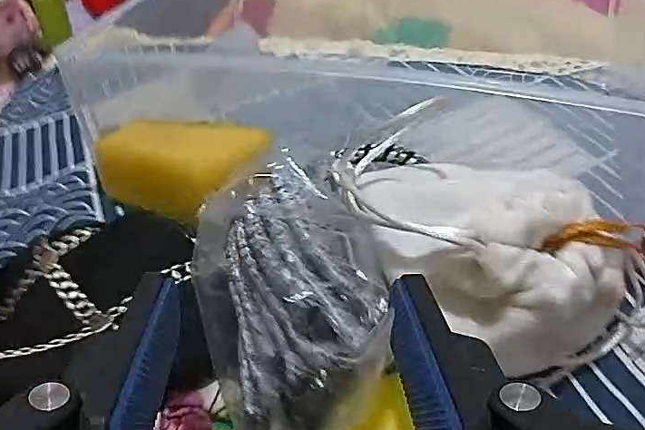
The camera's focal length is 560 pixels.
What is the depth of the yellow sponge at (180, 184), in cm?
20.3
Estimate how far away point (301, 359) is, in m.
0.108
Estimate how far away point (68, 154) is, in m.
0.309
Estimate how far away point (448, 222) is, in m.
0.134
